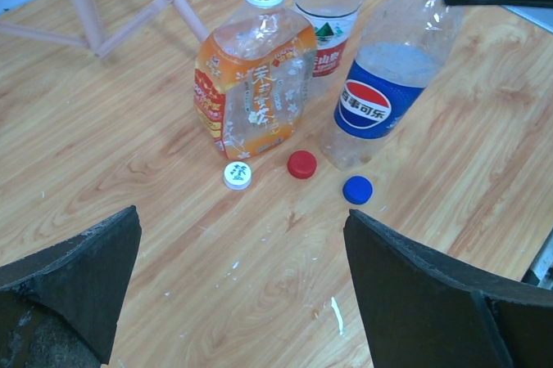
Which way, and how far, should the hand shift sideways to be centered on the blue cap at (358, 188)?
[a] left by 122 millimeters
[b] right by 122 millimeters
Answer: b
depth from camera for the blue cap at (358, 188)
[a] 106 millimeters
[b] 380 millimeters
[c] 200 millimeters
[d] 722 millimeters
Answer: b
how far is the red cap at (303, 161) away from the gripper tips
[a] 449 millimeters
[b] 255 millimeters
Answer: b
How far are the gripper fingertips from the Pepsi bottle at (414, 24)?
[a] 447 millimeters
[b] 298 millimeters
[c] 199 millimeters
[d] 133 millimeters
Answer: c
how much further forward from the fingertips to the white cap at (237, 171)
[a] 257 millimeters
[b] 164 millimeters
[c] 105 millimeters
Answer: b
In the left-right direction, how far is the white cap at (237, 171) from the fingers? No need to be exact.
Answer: left by 7 millimeters
